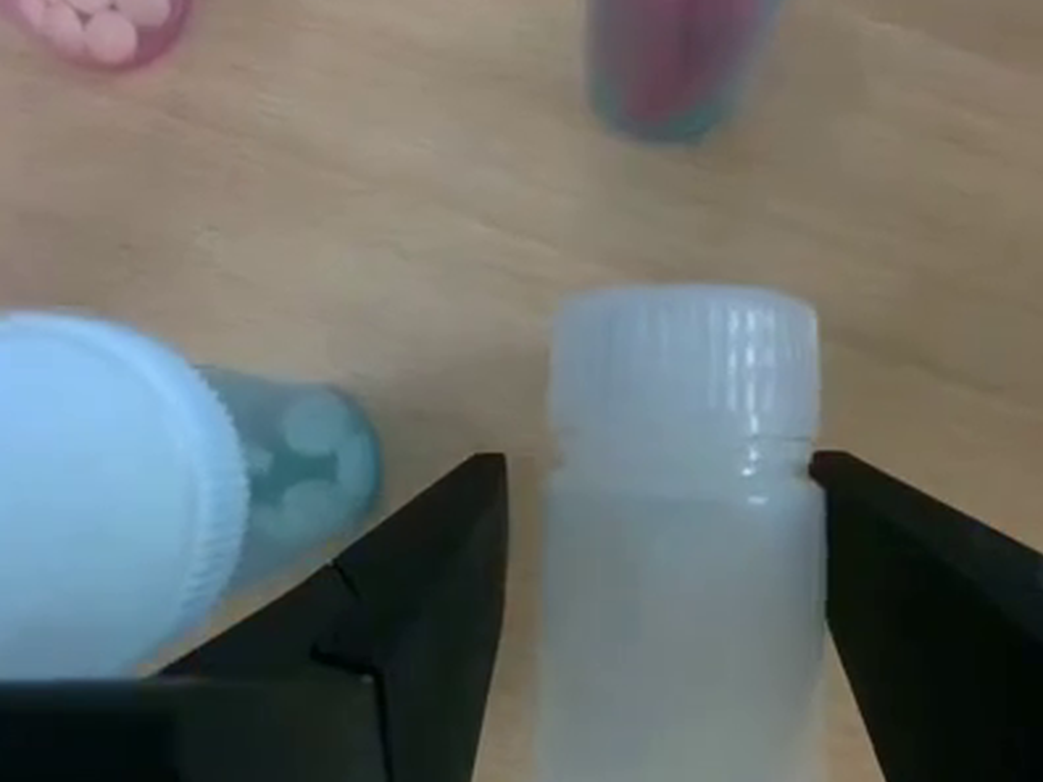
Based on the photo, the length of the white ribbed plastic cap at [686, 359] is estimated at 3 cm.
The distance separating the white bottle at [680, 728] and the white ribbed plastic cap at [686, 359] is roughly 4 cm.
